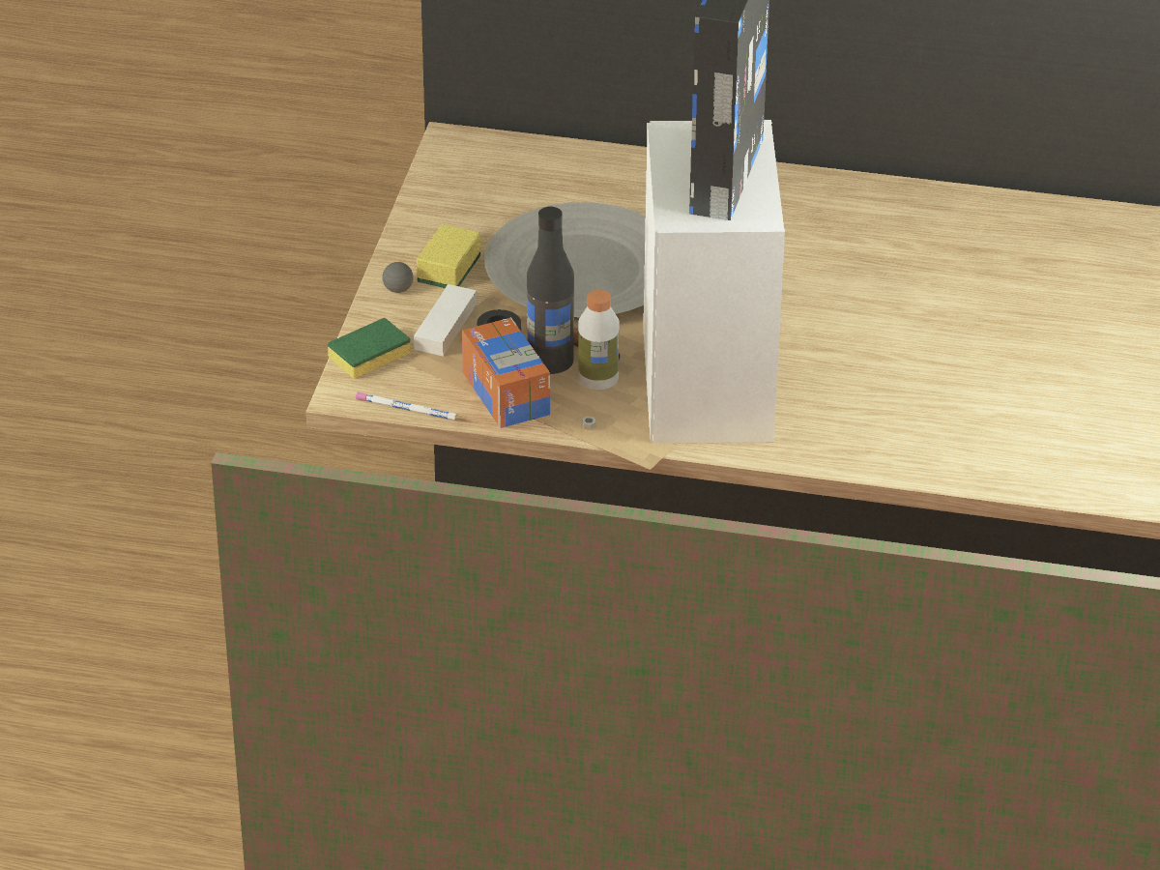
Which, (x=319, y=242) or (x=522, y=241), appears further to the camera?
(x=319, y=242)

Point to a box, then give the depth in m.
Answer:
(506, 372), 4.250 m

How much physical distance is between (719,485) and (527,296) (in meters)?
0.914

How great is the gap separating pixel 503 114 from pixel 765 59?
2.493 feet

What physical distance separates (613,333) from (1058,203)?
74.6cm

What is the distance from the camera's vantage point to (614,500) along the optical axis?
5.206 meters

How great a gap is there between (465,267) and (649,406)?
1.262ft

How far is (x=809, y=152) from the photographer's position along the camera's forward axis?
4.739 m

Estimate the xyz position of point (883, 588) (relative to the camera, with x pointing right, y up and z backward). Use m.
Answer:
(0.342, -0.173, -3.829)

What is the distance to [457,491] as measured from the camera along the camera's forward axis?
12.717 ft

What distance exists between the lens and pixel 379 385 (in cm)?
434.3

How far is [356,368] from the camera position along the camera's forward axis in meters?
4.343

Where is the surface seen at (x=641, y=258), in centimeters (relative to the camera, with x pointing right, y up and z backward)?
(8.2, 23.7, -454.9)

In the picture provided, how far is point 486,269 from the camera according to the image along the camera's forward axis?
4.506m

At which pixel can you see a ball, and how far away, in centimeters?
[397, 276], 447.0 centimeters

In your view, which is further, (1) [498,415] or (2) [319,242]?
(2) [319,242]

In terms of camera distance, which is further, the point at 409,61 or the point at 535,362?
the point at 409,61

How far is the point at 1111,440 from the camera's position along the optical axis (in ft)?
13.984

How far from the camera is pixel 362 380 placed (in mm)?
4351
